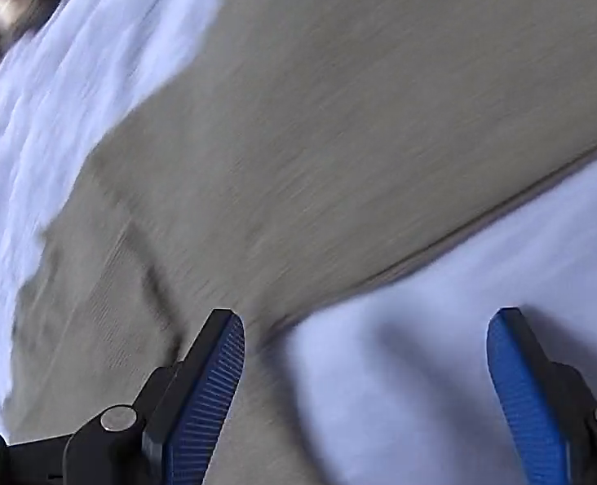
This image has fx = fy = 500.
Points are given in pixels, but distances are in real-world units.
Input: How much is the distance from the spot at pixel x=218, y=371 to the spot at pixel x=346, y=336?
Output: 55 millimetres
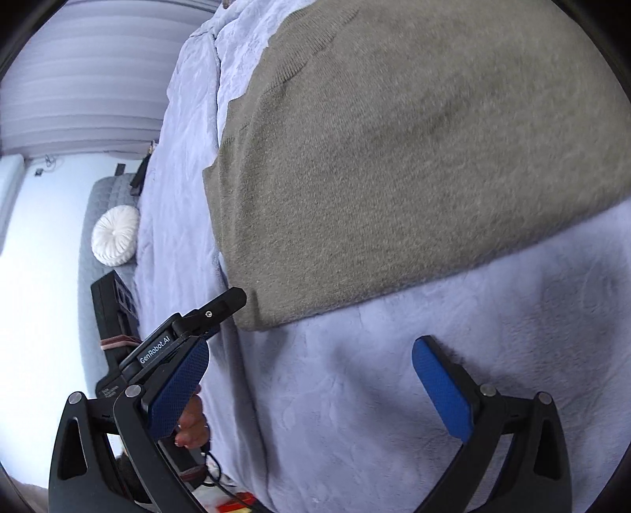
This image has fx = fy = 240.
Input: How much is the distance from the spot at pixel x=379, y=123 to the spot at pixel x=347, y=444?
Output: 203 millimetres
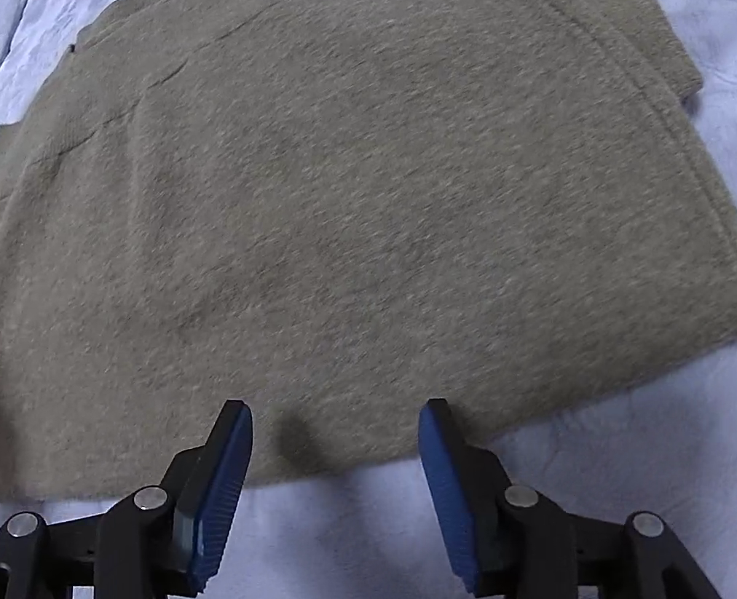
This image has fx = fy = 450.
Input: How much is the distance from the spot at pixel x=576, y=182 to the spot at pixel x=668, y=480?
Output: 93 millimetres
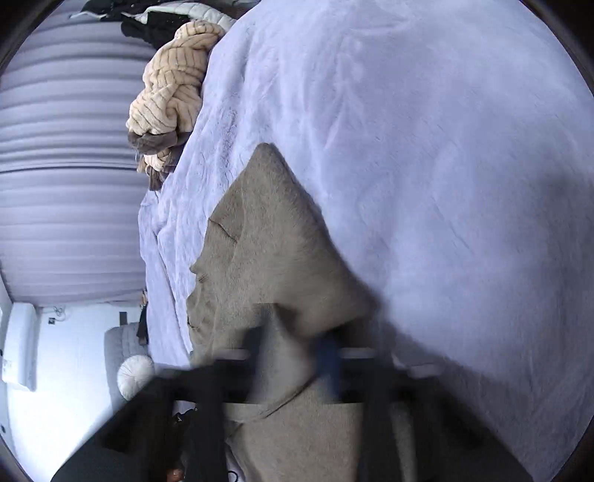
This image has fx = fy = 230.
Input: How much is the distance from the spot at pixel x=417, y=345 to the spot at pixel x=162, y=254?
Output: 671 millimetres
